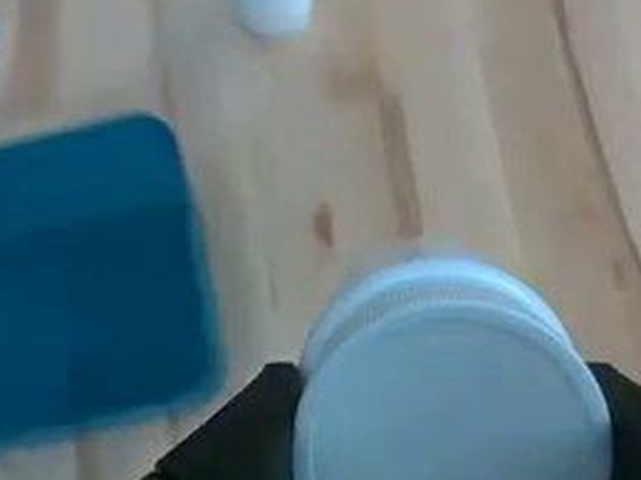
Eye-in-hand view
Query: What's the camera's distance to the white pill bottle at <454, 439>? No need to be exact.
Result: 0.08 meters
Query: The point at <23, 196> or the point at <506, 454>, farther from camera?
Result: the point at <23, 196>
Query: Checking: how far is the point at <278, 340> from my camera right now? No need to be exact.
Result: 0.38 meters
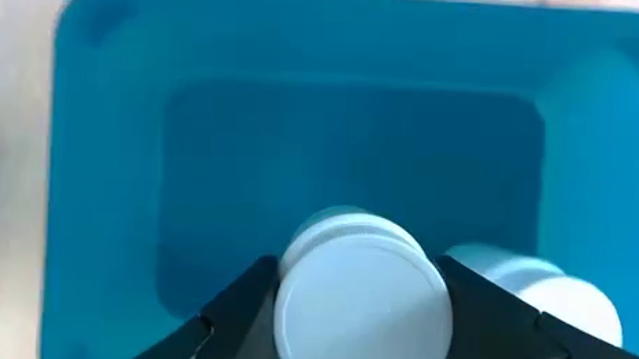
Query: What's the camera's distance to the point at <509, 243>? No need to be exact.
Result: 0.19 meters
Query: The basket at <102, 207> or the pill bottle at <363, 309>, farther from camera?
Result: the basket
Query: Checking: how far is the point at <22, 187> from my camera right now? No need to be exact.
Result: 0.19 meters
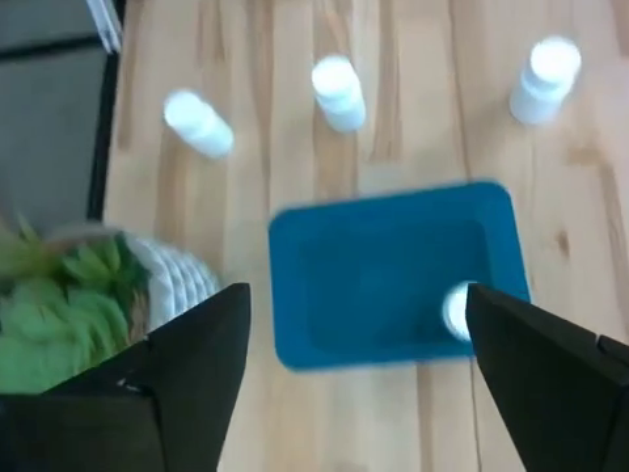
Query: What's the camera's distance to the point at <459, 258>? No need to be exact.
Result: 0.37 meters
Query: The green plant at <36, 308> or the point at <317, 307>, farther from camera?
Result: the point at <317, 307>
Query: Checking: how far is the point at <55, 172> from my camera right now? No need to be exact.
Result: 1.59 meters
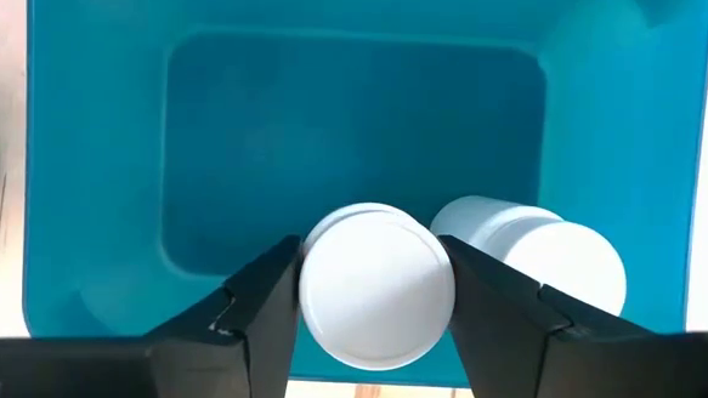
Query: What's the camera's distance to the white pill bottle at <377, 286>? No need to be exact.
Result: 0.09 meters
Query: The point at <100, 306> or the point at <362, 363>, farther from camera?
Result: the point at <100, 306>
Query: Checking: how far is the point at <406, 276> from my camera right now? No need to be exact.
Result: 0.09 meters
